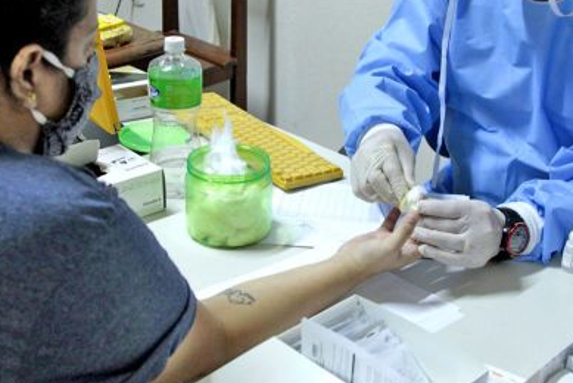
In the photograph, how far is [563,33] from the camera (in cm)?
133

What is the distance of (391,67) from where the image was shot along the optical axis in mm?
1518

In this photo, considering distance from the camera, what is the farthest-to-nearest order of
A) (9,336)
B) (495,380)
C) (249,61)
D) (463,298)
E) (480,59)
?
(249,61), (480,59), (463,298), (495,380), (9,336)

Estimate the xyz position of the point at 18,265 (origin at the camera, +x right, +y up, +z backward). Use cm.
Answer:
(-24, -7, -69)

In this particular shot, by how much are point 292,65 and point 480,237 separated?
5.21ft

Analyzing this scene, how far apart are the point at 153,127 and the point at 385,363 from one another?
80 cm

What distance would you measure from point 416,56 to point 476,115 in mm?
167

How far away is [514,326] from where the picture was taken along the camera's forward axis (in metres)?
1.08

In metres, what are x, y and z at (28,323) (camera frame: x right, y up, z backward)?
(-0.23, -0.12, -0.71)

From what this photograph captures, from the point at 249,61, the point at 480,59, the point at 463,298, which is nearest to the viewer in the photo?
the point at 463,298

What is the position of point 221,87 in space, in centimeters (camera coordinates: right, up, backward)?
(-24, 38, -279)

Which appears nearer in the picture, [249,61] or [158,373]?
[158,373]

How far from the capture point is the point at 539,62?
1.36m

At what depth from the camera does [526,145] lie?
4.62 ft

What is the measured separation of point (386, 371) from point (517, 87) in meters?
0.74

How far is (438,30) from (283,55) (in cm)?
119

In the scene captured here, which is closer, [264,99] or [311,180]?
[311,180]

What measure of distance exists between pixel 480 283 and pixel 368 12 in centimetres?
130

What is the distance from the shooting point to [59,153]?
3.01 feet

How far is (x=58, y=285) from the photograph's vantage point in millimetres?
707

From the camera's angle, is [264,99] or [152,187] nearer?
[152,187]

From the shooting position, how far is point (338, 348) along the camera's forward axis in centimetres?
91

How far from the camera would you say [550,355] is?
1012 mm
